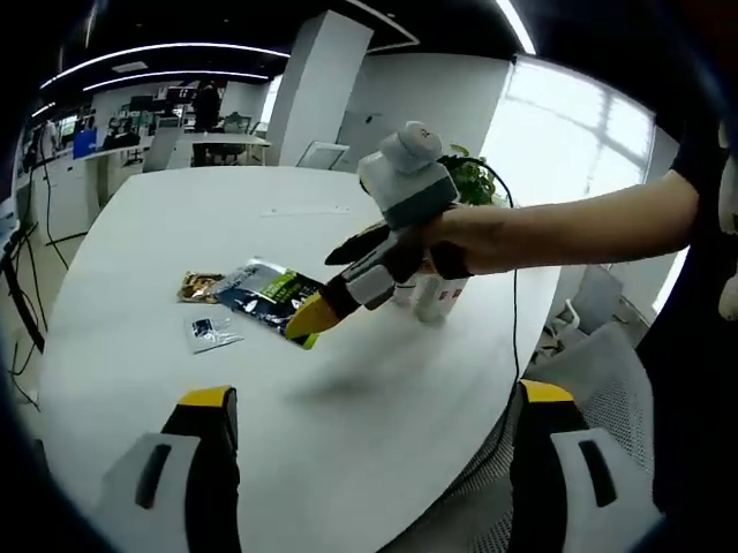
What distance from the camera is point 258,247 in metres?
0.40

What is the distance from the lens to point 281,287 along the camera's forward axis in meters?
0.32

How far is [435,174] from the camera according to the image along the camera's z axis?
180mm

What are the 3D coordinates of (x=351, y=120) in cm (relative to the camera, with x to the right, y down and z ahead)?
(-37.7, -249.6, 333.7)

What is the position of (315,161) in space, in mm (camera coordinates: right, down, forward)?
(-340, -654, 1265)

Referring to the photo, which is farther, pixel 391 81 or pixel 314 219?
pixel 391 81

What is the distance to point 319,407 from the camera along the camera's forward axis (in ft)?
0.66

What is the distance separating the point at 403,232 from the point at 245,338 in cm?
20.2

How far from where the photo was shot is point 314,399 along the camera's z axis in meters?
0.21

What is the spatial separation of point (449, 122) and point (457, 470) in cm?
307.7

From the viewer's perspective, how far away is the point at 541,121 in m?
1.69

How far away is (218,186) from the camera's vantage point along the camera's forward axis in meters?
0.61

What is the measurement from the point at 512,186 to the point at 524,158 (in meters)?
0.34

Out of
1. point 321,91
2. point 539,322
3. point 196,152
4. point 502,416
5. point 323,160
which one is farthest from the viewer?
point 196,152

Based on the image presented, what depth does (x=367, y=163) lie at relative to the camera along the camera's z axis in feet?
0.61

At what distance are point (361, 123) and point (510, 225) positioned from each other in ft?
12.52

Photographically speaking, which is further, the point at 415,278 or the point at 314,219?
the point at 314,219

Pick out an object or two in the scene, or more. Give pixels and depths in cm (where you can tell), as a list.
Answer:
- mesh office chair (588, 369)
- white column (311, 86): 211.1 cm
- large white oval bench (138, 380)
- potted plant (471, 179): 94.5 cm
